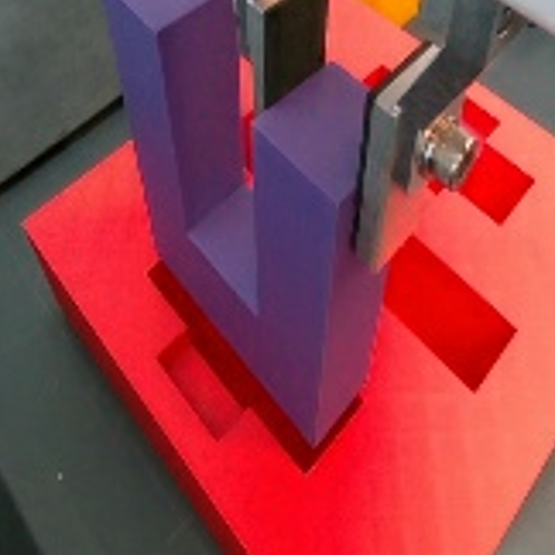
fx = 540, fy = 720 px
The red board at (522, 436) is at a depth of 20.5cm.
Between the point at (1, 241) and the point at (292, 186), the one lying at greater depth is the point at (1, 241).
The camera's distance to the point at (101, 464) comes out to 26.3cm.
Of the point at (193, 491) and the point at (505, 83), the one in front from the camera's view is the point at (193, 491).
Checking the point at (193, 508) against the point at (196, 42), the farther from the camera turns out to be the point at (193, 508).
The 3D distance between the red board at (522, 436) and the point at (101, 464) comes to 19.3cm.
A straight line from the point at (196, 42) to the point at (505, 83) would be 30.3cm long.
